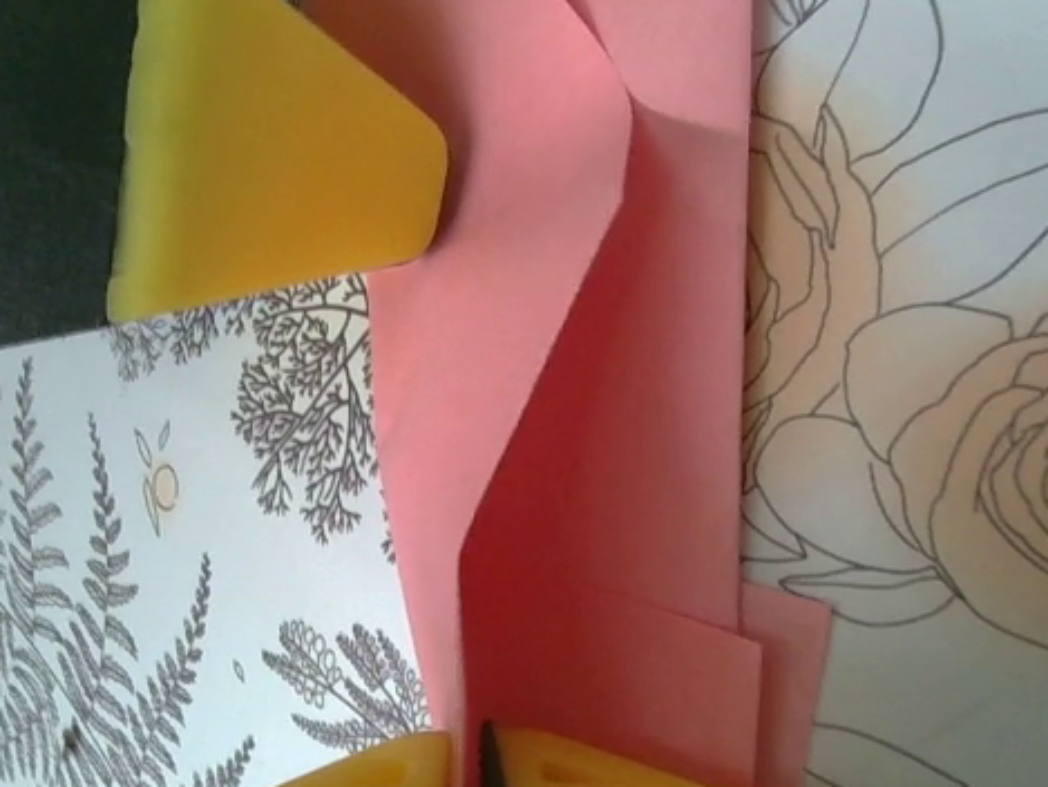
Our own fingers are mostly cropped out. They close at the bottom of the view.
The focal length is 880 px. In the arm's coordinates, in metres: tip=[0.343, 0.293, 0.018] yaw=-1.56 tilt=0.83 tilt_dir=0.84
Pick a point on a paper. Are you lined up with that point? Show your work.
Paper: pixel (959, 423)
Where the gripper would land if it went straight down: (510, 753)
Gap right in the picture ≈ 0.047 m
Gap up in the picture ≈ 0.033 m
Picture right, in the arm's axes = (cos(yaw), sin(yaw)) = (cos(-1.56), sin(-1.56)) = (0.011, -1.000)
Picture up, in the arm's axes = (-sin(yaw), cos(yaw)) = (1.000, 0.011)
Move = gap right × picture right + gap up × picture up = 0.047 × (0.011, -1.000) + 0.033 × (1.000, 0.011) = (0.034, -0.047) m
Target = tip + move = (0.343, 0.293) + (0.034, -0.047) = (0.377, 0.246) m
Length of the move = √(0.034² + (-0.047)²) = 0.058 m
Lined up (within 0.02 m)? 0.058 ≥ 0.02, so no
